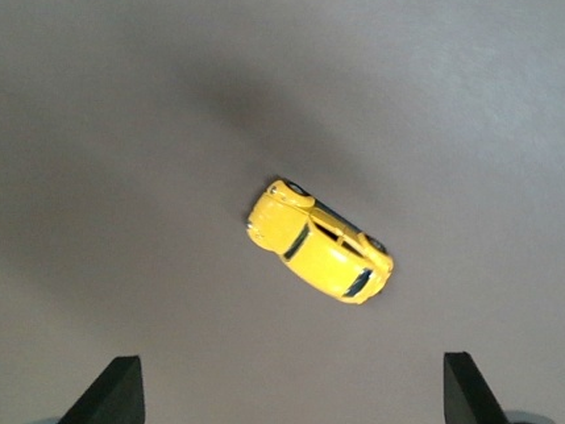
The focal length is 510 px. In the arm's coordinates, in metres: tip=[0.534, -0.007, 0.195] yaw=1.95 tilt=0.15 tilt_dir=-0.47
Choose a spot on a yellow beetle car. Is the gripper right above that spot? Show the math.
Yellow beetle car: pixel (327, 250)
Where the gripper would land: (342, 198)
Error right in the image ≈ -0.007 m
Error up in the image ≈ -0.025 m
Image right, in the arm's axes = (cos(yaw), sin(yaw)) = (cos(1.95), sin(1.95)) = (-0.370, 0.929)
Image up, in the arm's axes = (-sin(yaw), cos(yaw)) = (-0.929, -0.370)
Move = error right · image right + error up · image up = -0.007 · (-0.370, 0.929) + (-0.025) · (-0.929, -0.370) = (0.026, 0.003) m
Target = tip + move = (0.534, -0.007) + (0.026, 0.003) = (0.560, -0.004) m
Length of the move = √(0.026² + 0.003²) = 0.026 m
Lined up (within 0.02 m)? 0.026 ≥ 0.02, so no
